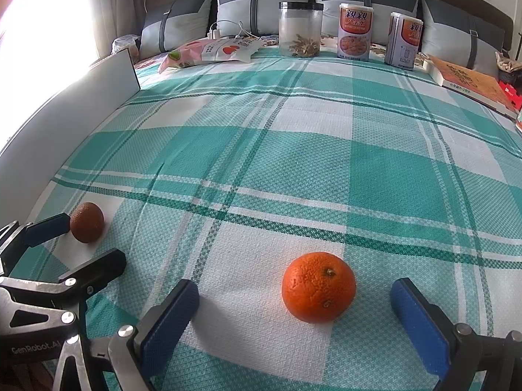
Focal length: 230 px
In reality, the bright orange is 32 mm wide.
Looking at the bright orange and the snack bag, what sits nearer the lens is the bright orange.
